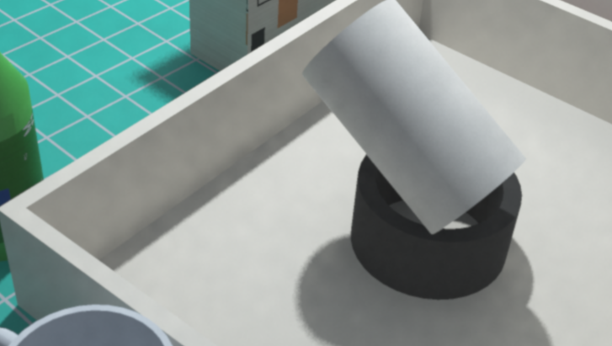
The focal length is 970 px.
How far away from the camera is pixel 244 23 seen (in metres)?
0.681

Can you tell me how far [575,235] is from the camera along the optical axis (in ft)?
2.010

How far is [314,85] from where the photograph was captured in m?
0.523

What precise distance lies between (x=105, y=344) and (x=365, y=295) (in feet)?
0.606

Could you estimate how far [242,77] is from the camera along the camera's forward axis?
23.81 inches

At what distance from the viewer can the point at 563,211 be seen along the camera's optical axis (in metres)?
0.629

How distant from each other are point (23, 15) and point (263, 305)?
35.6cm

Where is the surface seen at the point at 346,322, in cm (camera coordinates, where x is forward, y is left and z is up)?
(54.9, -2.3, -8.5)

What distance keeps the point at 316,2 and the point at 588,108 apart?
0.217 m

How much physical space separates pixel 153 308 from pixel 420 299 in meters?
0.177

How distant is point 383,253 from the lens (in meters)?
0.558

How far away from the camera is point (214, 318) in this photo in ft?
1.790

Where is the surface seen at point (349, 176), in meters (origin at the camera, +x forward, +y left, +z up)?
(0.643, -0.029, -0.002)

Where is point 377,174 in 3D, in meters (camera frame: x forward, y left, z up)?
(0.584, -0.043, -0.001)

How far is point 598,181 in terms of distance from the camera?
65.3 cm

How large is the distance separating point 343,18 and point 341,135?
82 mm

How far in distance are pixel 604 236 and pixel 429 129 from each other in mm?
185

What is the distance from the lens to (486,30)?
73.3 centimetres
